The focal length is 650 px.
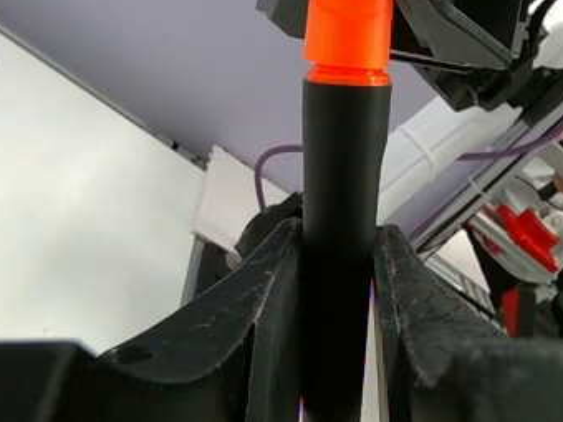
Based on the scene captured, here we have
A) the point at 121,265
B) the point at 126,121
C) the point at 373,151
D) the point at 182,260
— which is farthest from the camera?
the point at 126,121

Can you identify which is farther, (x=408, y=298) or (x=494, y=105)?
(x=494, y=105)

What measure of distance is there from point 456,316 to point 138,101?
759mm

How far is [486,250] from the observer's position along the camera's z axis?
1488mm

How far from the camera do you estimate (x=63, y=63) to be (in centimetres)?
78.0

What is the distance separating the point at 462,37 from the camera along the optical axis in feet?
0.481

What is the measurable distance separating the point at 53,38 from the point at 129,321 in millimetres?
387

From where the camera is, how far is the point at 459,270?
3.793 feet

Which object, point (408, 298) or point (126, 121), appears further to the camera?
point (126, 121)

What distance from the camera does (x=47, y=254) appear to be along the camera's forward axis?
530 mm

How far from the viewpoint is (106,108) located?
0.734m

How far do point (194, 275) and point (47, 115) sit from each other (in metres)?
0.212

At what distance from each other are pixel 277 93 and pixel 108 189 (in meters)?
0.257

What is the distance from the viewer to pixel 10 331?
0.463 m

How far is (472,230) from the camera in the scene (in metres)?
1.464

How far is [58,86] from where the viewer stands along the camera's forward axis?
0.697m

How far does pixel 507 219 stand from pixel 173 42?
104.6cm

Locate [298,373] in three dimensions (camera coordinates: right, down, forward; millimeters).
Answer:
(3, 22, 90)

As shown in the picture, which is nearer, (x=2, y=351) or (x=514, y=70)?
(x=2, y=351)

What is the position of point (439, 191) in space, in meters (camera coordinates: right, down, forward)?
(0.214, -0.027, 0.861)

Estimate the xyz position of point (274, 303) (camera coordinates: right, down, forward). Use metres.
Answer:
(-0.001, 0.013, 0.098)

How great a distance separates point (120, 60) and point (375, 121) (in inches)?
27.93

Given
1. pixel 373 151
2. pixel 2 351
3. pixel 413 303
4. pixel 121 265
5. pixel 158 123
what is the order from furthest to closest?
pixel 158 123 → pixel 121 265 → pixel 373 151 → pixel 413 303 → pixel 2 351
